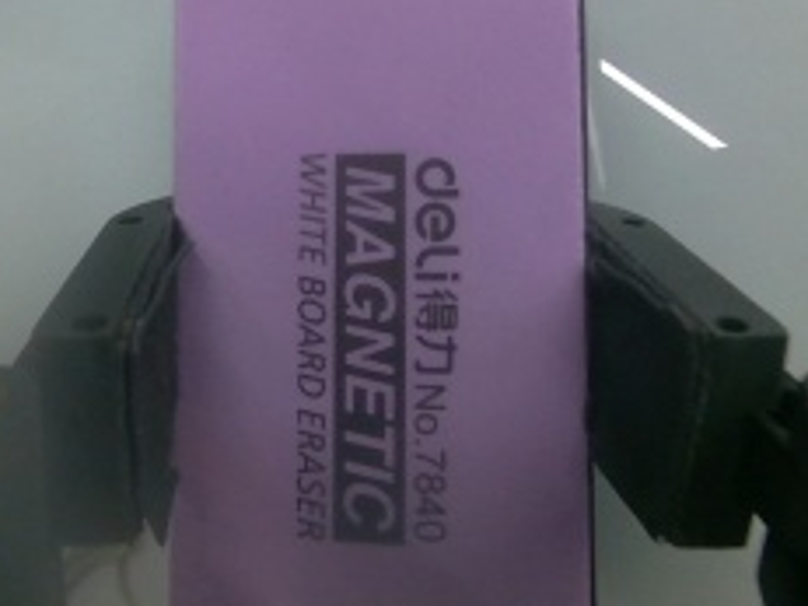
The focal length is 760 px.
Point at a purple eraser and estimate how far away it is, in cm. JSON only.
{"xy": [383, 443], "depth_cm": 8.5}
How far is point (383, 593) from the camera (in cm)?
8.3
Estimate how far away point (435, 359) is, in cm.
8.4
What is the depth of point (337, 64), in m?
0.086
